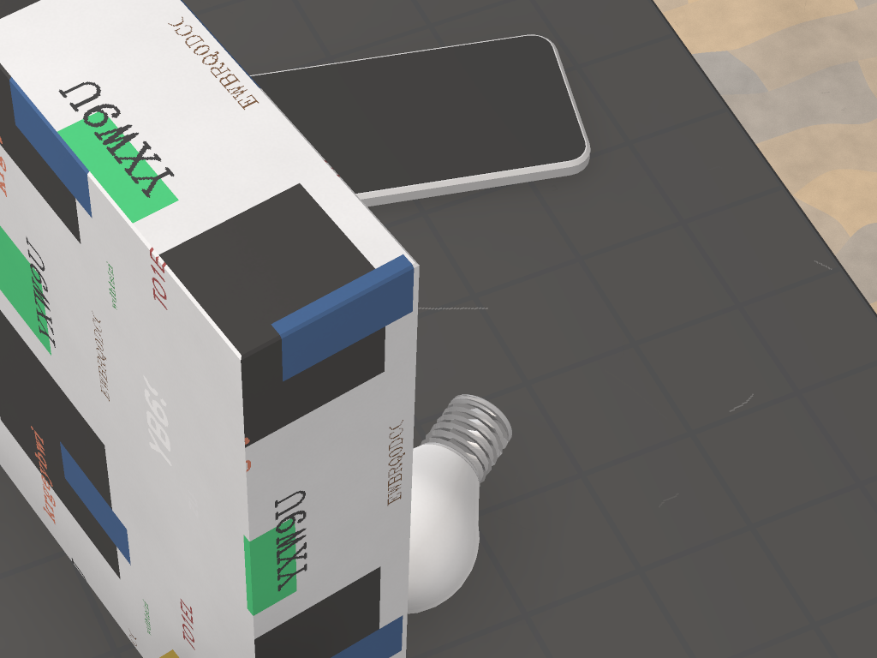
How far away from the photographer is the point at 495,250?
1063 mm

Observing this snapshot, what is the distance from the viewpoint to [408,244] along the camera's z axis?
1064 mm

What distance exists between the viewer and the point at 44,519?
97.5 cm

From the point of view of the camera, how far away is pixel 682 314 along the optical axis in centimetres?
104.6

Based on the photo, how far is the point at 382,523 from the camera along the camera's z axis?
2.689 ft

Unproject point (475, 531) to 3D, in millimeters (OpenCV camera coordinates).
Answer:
(13, 69, 942)

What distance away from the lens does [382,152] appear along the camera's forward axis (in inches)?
42.56

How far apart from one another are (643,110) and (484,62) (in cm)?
6.7

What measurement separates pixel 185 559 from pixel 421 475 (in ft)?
0.387

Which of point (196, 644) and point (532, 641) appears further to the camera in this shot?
point (532, 641)

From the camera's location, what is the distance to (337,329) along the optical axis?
73.0 centimetres

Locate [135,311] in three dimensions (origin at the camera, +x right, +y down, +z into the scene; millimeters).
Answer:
(-84, -5, 770)

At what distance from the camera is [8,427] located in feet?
3.146

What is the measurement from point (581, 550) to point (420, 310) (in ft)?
0.398

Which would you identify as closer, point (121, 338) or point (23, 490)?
point (121, 338)

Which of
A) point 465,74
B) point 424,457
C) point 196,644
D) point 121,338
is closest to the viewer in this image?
point 121,338

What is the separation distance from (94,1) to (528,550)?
0.288 metres
